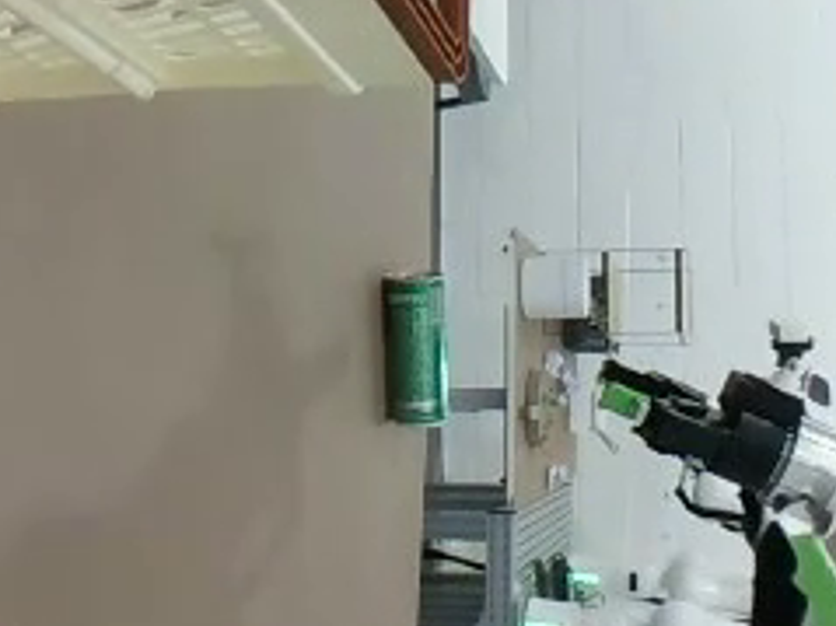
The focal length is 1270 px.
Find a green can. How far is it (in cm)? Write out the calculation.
Pixel: (411, 299)
Edges: (413, 274), (418, 424)
Apparent size = √((418 - 413)² + (424 - 274)²) = 150 px
Actual size ≈ 13.6 cm
Depth = focal length × actual size / apparent size = 1270 × 13.6 / 150 = 115.1 cm
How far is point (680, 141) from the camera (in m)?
4.385
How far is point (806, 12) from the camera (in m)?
4.223
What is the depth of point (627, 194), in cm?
444.0
